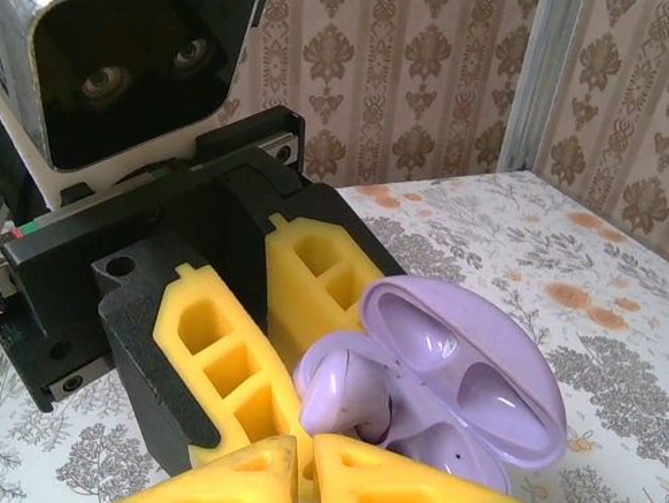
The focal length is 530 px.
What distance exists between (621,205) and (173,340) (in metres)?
0.730

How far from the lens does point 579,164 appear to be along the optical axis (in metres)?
0.765

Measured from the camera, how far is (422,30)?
708 millimetres

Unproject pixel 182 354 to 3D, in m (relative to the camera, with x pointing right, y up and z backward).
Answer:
(-0.031, -0.021, -0.103)

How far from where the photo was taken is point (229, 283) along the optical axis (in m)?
0.153

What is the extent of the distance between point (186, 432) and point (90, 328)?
50mm

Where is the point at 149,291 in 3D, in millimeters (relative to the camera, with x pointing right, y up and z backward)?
(-39, -8, -108)

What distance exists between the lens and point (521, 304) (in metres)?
0.511

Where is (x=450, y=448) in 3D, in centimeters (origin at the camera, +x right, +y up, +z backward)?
(2.3, -3.9, -10.4)

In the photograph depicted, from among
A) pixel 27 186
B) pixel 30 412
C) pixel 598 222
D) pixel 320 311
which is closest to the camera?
pixel 320 311

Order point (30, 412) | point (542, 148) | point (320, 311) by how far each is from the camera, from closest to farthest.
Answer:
point (320, 311)
point (30, 412)
point (542, 148)

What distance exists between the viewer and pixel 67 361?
0.437 ft

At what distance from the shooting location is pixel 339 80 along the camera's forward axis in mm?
705

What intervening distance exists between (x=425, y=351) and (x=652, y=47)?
69.2cm

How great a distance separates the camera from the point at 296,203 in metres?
0.133

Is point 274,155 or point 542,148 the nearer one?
point 274,155

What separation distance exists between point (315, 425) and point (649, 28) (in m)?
0.725

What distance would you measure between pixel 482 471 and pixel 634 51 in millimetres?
717

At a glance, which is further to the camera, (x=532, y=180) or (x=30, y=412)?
(x=532, y=180)

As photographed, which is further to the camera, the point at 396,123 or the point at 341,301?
the point at 396,123

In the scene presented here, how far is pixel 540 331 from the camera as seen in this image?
47.9 centimetres

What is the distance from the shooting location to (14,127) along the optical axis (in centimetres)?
10.9

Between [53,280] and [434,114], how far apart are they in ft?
2.396
